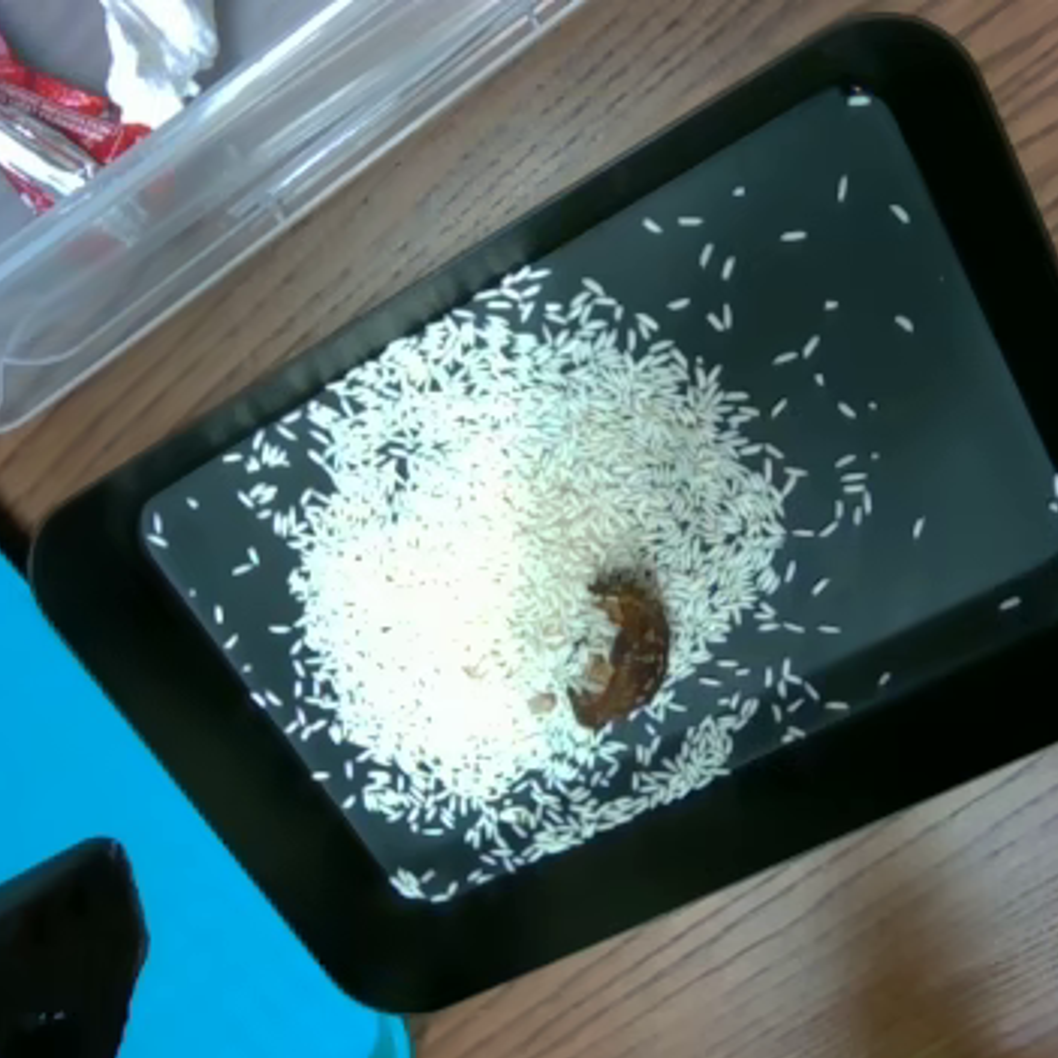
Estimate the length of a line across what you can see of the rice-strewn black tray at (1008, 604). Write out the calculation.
Physical size ≈ 19.4 cm
Edge pixels: (460, 261), (819, 843)
Apparent size = √((819 − 460)² + (843 − 261)²) = 684 px
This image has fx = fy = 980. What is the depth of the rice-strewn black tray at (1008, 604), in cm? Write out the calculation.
Depth = focal length × physical size / apparent size = 980 × 19.4 / 684 = 27.8 cm
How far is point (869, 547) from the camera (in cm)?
28.7
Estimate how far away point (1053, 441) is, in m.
0.27
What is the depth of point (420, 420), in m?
0.28
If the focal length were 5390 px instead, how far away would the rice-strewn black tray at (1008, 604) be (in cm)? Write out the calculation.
Depth = focal length × physical size / apparent size = 5390 × 19.4 / 684 = 152.9 cm
